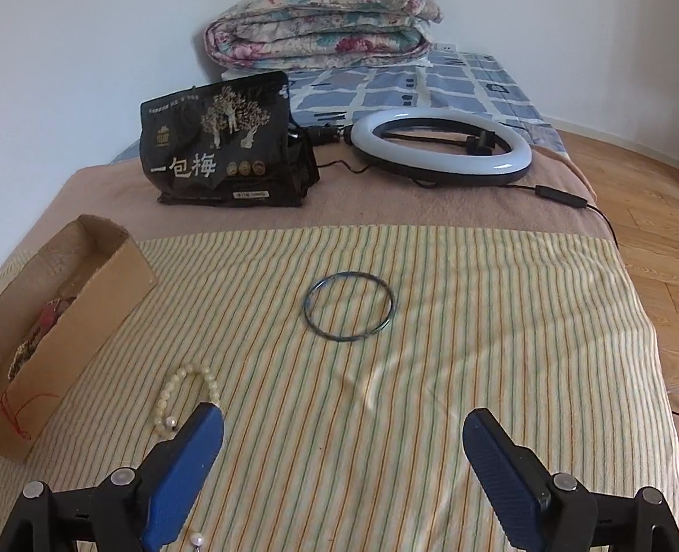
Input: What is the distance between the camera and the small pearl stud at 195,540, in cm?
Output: 15.4 cm from the camera.
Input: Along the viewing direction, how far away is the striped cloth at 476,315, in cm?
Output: Somewhere near 25.1 cm.
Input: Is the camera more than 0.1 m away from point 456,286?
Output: yes
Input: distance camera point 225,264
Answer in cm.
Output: 32.7 cm, roughly.
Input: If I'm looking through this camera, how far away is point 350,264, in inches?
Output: 12.1 in from the camera.
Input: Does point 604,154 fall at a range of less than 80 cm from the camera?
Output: no
